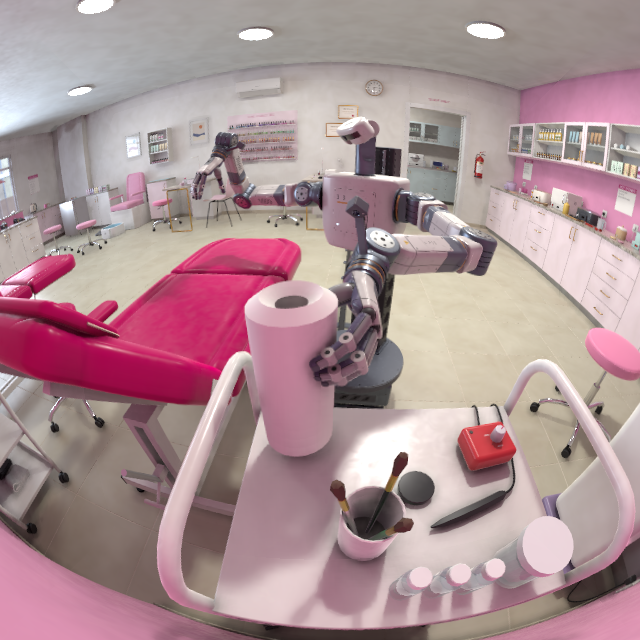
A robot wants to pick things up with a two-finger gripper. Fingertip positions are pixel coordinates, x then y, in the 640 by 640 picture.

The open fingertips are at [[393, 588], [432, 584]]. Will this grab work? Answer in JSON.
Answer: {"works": true}

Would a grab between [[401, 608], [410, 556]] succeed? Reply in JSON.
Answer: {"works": false, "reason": "blocked"}

